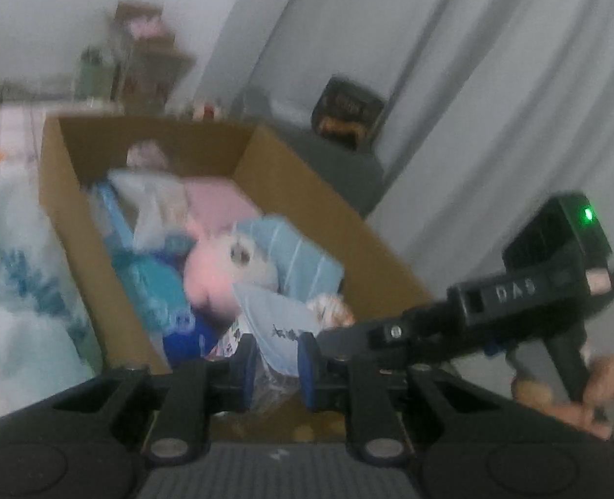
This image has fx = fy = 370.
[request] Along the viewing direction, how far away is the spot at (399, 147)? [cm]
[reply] 132.0
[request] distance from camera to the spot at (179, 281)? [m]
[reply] 0.292
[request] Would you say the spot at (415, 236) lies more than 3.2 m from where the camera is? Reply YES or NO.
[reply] NO
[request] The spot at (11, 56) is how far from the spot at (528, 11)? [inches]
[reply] 87.3
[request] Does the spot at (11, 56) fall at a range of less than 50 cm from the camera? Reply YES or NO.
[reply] NO
